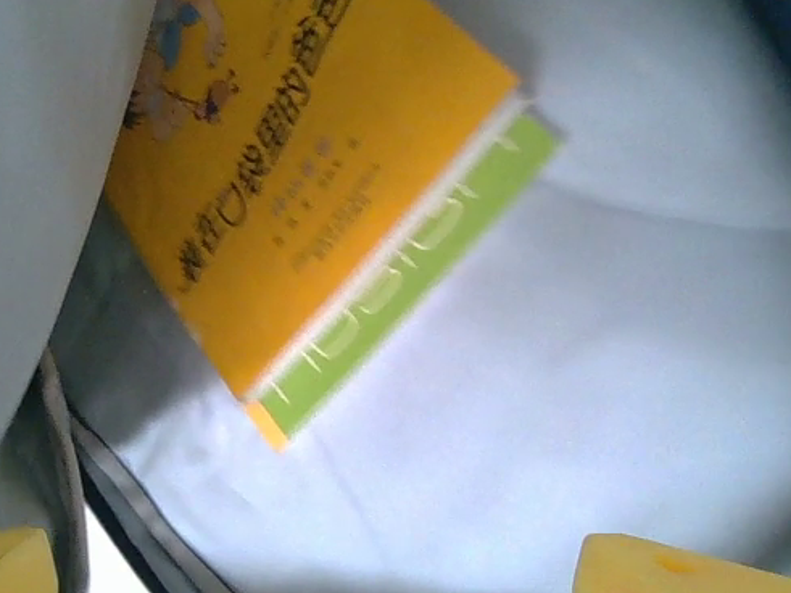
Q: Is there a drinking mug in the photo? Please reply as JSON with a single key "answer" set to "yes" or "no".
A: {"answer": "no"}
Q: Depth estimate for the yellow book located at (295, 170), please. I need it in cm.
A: 21.7 cm.
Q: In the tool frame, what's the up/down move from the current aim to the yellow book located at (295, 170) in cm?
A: 2.3 cm up.
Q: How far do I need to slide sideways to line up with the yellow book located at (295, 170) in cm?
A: 0.7 cm left.
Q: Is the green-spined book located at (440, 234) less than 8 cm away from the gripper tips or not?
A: No.
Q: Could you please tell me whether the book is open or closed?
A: The book is closed.
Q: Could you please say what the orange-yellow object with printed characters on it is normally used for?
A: Reading
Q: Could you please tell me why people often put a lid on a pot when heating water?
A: A lid keeps the heat in, so the water boils faster.
